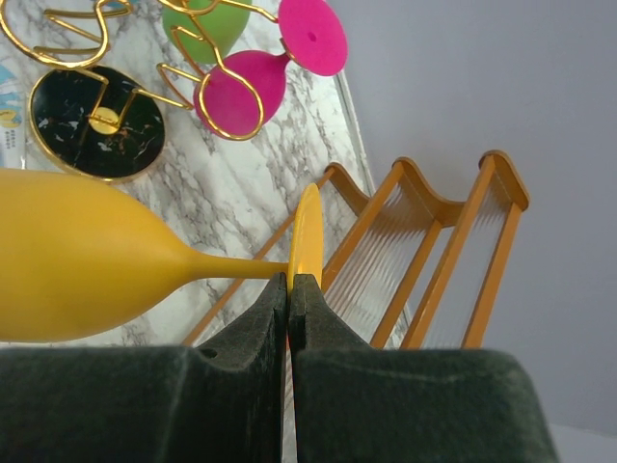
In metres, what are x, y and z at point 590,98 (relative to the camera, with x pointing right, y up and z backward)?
(0.392, 0.188, -0.524)

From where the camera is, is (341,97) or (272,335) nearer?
(272,335)

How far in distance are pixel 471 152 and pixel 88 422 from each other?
0.717 m

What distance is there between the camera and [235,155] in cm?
61.3

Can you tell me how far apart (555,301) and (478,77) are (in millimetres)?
389

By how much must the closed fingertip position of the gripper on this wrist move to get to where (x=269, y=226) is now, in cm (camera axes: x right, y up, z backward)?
(-6.1, 3.0, -48.1)

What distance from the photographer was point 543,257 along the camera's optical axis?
0.613 meters

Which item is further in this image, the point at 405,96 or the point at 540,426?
the point at 405,96

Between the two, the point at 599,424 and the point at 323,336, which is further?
the point at 599,424

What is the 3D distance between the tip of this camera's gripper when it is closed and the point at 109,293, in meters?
0.075

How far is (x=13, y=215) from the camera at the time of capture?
14.6 cm

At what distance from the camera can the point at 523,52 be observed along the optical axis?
1.873 ft

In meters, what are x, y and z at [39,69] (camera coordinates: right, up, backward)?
(-0.331, 0.199, -0.458)

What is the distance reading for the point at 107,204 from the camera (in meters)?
0.159

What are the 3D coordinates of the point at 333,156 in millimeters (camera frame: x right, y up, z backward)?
(45, 152, -754)

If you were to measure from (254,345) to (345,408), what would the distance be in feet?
0.167

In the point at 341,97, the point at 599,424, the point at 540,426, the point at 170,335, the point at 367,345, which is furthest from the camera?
the point at 341,97

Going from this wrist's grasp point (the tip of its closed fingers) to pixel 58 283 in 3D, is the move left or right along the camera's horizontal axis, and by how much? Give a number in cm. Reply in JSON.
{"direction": "left", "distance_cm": 9.0}

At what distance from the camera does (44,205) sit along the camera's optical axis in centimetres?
15.0

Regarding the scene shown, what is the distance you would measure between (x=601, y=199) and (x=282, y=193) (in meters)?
0.482

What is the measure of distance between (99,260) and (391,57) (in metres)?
0.726

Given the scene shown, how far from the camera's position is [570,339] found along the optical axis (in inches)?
23.99

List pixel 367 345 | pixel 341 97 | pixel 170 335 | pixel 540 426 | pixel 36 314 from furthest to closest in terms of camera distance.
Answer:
pixel 341 97 → pixel 170 335 → pixel 36 314 → pixel 367 345 → pixel 540 426

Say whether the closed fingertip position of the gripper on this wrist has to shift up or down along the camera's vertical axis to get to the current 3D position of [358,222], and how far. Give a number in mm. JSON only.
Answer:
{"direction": "up", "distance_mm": 34}

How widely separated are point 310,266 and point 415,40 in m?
0.668

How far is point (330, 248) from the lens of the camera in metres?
0.705

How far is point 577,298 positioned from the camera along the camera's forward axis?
589mm
